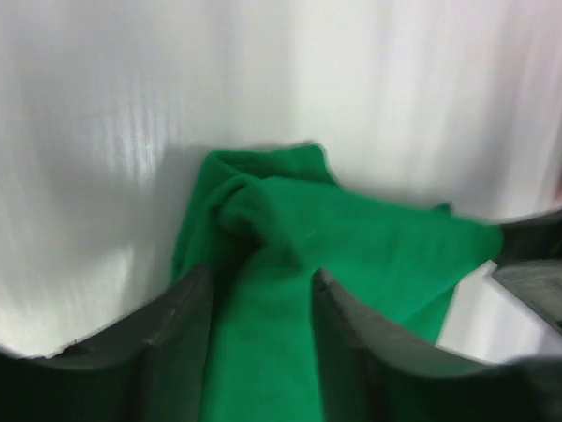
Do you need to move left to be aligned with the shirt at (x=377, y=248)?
no
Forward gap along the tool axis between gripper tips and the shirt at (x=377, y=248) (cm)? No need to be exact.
about 5 cm
